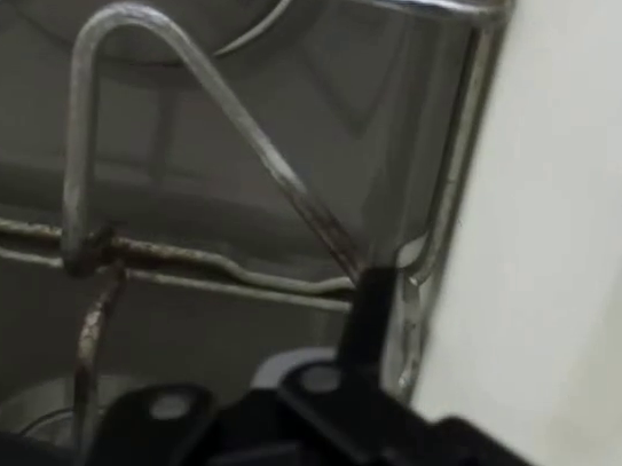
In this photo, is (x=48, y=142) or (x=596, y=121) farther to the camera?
(x=48, y=142)

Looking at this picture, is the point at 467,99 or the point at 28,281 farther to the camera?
the point at 28,281

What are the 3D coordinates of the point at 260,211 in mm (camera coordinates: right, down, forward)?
(-17, -8, 306)

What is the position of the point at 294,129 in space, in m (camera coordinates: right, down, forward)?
(-0.005, -0.035, 0.290)

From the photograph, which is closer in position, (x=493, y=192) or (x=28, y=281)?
(x=493, y=192)

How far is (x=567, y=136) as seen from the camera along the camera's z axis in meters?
0.263

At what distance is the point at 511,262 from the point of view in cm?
28.5

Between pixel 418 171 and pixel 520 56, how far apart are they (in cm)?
5.4

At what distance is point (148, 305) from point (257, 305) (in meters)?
0.040

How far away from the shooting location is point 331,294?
0.972 feet

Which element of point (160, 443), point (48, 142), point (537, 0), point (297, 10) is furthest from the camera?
point (48, 142)

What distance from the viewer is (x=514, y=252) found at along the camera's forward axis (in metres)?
0.283

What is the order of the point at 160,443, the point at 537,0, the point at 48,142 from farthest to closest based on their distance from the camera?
the point at 48,142
the point at 537,0
the point at 160,443

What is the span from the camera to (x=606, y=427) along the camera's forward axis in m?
0.313

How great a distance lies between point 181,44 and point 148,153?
0.266 feet

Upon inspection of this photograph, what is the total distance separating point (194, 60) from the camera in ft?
0.752

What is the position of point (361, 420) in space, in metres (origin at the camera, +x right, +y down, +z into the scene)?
(0.007, 0.024, 0.107)

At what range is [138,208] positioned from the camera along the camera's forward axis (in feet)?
1.024

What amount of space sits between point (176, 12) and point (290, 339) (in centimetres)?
12.6

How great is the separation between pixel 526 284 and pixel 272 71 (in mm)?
113

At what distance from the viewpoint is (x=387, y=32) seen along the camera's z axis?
0.268 metres

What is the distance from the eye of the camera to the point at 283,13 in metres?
0.273

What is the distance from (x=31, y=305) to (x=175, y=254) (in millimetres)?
69
